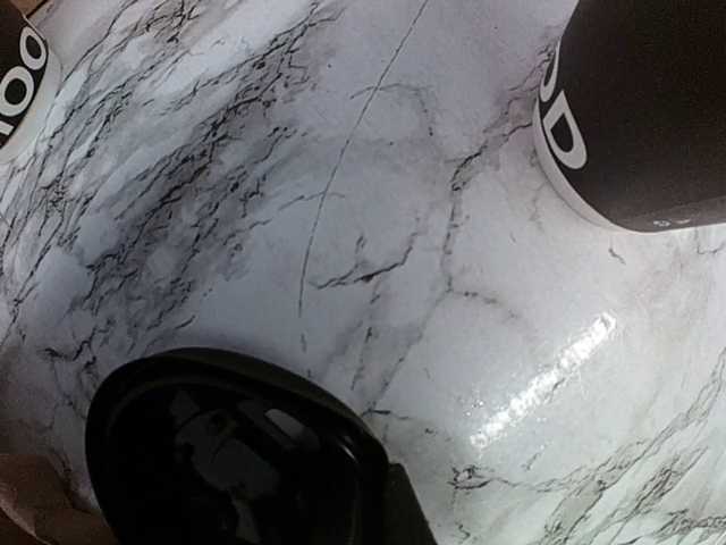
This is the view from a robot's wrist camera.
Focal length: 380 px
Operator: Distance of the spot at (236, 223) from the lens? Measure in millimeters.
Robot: Around 109mm
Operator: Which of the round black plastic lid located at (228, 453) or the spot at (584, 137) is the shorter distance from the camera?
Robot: The spot at (584, 137)
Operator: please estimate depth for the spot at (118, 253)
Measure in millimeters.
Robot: Around 110mm
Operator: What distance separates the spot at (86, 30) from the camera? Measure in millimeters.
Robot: Around 118mm
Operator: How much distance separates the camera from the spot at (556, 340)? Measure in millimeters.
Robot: Around 105mm
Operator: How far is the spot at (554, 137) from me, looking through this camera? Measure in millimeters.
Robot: Around 88mm
